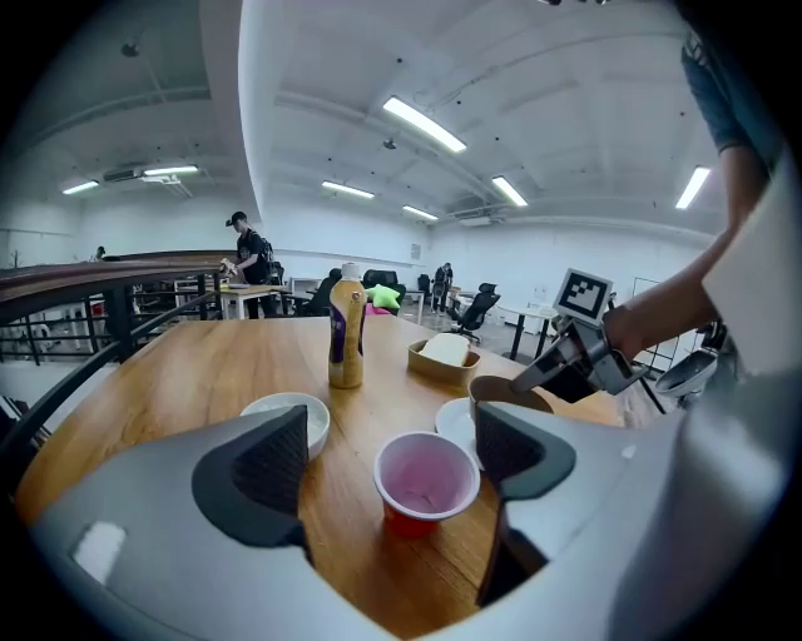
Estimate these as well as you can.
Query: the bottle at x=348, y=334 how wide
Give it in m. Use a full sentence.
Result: From the image, the width of the bottle at x=348, y=334 is estimated at 0.050 m.
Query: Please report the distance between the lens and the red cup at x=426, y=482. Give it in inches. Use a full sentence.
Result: The z-distance from the camera to the red cup at x=426, y=482 is 5.3 in.
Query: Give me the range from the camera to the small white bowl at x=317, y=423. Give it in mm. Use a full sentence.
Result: From where the picture was taken, the small white bowl at x=317, y=423 is about 189 mm away.
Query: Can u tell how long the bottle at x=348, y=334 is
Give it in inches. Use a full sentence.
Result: In the real world, the longest dimension of the bottle at x=348, y=334 is about 8.5 in.
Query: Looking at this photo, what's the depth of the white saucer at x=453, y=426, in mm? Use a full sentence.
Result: From the lens, the white saucer at x=453, y=426 is about 241 mm away.
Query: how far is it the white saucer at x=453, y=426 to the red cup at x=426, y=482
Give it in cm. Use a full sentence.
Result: The distance separating the white saucer at x=453, y=426 and the red cup at x=426, y=482 is roughly 12.0 cm.
